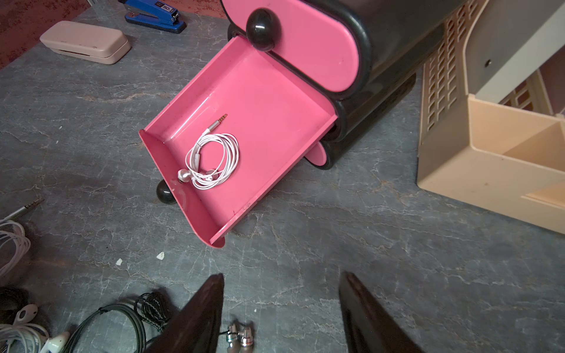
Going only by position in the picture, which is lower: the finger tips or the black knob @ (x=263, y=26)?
the finger tips
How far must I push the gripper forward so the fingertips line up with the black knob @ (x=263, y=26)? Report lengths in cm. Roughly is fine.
13cm
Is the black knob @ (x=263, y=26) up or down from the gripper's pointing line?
up
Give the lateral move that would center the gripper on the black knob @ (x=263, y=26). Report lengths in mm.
14mm to the left
